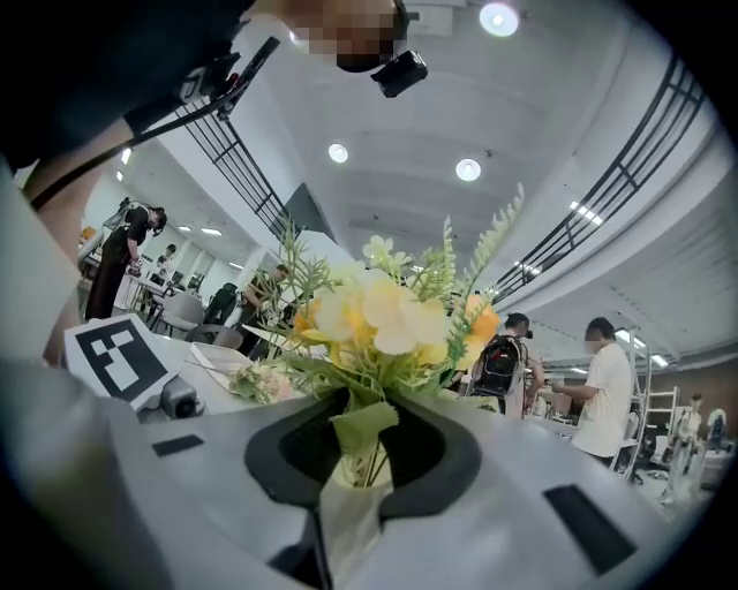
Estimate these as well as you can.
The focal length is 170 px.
pixel (x=340, y=181) ↔ pixel (x=258, y=228) distance (cm) = 277
distance camera to pixel (x=287, y=394) (cm) = 41
extra depth of pixel (x=391, y=168) over pixel (x=288, y=416) (cm) = 382
camera depth of pixel (x=258, y=228) (cm) = 364
pixel (x=221, y=357) to pixel (x=386, y=181) dist (cm) = 524
